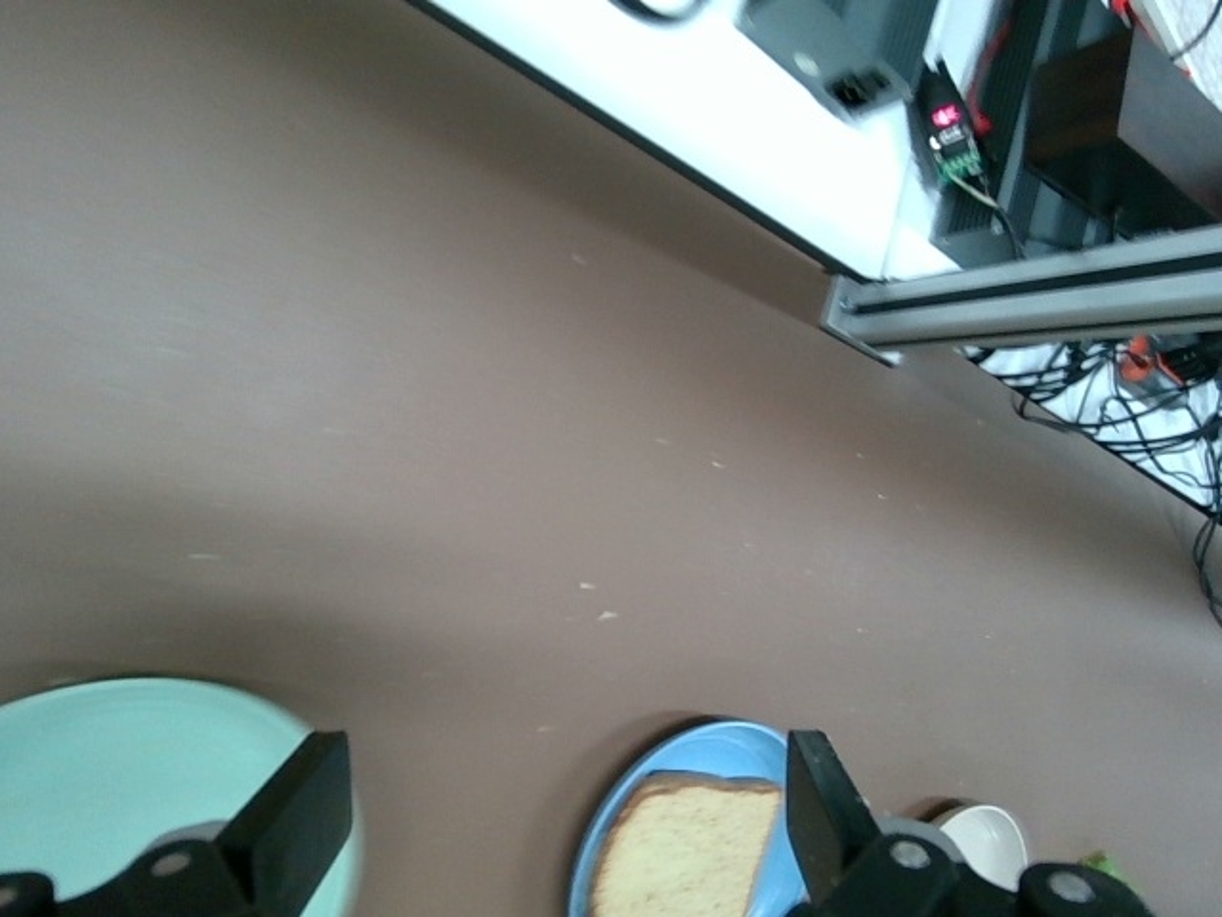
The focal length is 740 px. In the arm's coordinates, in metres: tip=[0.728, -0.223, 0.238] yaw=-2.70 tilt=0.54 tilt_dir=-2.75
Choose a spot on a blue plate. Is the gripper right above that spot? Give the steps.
Blue plate: pixel (736, 746)
Where the gripper would land: (350, 548)
Offset right in the image ≈ 0.241 m
Offset up in the image ≈ -0.167 m
Image right, in the arm's axes = (cos(yaw), sin(yaw)) = (cos(-2.70), sin(-2.70)) = (-0.904, -0.427)
Image up, in the arm's axes = (-sin(yaw), cos(yaw)) = (0.427, -0.904)
Move = offset right × image right + offset up × image up = 0.241 × (-0.904, -0.427) + (-0.167) × (0.427, -0.904) = (-0.289, 0.048) m
New position = tip + move = (0.728, -0.223) + (-0.289, 0.048) = (0.439, -0.175) m
Length of the move = √((-0.289)² + 0.048²) = 0.293 m
Lined up (within 0.02 m)? 0.293 ≥ 0.02, so no
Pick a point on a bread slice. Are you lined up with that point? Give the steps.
Bread slice: pixel (690, 835)
Where the gripper would land: (350, 548)
Offset right in the image ≈ 0.191 m
Offset up in the image ≈ -0.207 m
Image right, in the arm's axes = (cos(yaw), sin(yaw)) = (cos(-2.70), sin(-2.70)) = (-0.904, -0.427)
Image up, in the arm's axes = (-sin(yaw), cos(yaw)) = (0.427, -0.904)
Move = offset right × image right + offset up × image up = 0.191 × (-0.904, -0.427) + (-0.207) × (0.427, -0.904) = (-0.261, 0.106) m
New position = tip + move = (0.728, -0.223) + (-0.261, 0.106) = (0.467, -0.117) m
Length of the move = √((-0.261)² + 0.106²) = 0.282 m
Lined up (within 0.02 m)? 0.282 ≥ 0.02, so no
